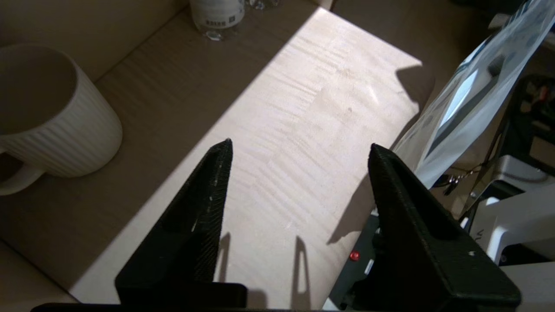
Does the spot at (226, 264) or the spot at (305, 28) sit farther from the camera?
The spot at (305, 28) sits farther back.
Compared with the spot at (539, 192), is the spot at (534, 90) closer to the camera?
No
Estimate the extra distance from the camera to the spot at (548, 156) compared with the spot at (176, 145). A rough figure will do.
The spot at (548, 156) is 0.15 m farther back.
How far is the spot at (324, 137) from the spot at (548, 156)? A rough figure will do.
Roughly 0.42 m.
